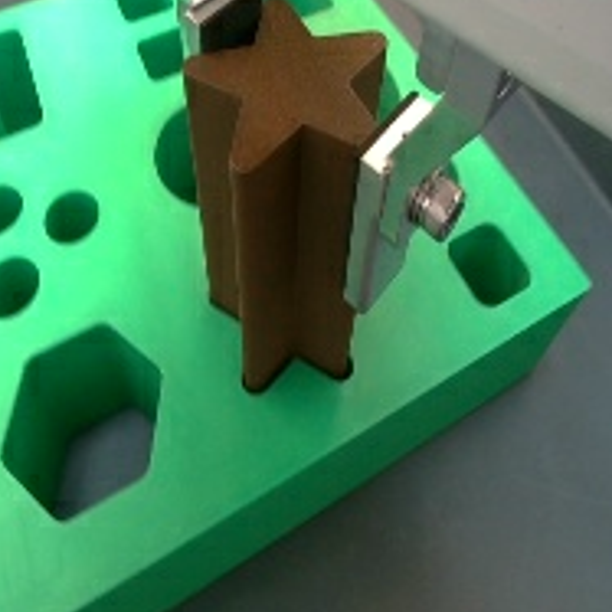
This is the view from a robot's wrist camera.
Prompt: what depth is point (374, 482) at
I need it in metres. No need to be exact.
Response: Estimated at 0.21 metres.

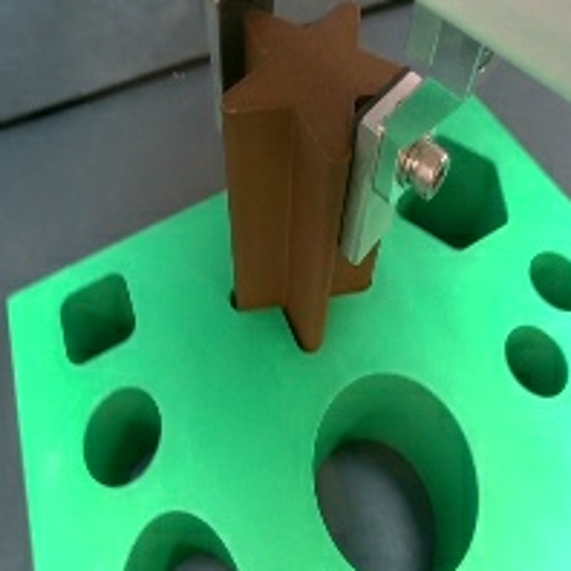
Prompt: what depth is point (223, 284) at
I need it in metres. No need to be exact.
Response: Estimated at 0.18 metres.

